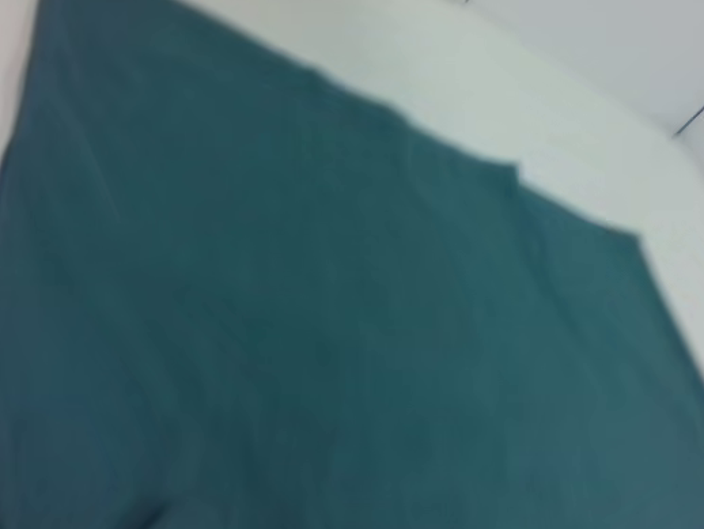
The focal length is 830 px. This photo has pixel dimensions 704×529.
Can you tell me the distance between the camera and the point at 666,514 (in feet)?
1.593

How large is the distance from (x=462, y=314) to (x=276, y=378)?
0.169 meters

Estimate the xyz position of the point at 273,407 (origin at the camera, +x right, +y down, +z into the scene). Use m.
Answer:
(-0.033, 0.061, 0.352)

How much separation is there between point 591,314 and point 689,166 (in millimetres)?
577

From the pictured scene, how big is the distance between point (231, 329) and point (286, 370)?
0.031 m

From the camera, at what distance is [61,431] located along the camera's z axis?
28.3 cm

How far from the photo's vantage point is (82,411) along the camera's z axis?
294 mm

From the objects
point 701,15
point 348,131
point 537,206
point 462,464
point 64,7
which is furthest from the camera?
point 701,15

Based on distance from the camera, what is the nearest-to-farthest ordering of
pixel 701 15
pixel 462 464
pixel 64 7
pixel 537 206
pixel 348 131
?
pixel 462 464
pixel 64 7
pixel 348 131
pixel 537 206
pixel 701 15

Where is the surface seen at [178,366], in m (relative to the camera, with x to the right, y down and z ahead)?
(-0.071, 0.042, 0.336)

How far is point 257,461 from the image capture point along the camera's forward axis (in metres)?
0.327

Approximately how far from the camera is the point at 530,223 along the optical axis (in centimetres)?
64.9

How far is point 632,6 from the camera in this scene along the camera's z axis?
39.18 inches

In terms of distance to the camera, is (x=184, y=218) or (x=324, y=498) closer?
(x=324, y=498)

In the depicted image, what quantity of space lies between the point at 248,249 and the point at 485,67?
0.518 metres

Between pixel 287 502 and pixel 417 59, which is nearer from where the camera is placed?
pixel 287 502

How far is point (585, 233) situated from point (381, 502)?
415 mm

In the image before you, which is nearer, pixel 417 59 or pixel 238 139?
pixel 238 139

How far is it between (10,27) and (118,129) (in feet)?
0.251

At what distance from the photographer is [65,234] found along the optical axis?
34.9 centimetres

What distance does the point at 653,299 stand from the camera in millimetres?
693

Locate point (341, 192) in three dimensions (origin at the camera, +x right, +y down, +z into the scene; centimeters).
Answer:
(-0.6, -4.5, 51.4)

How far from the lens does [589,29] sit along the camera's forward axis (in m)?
1.005
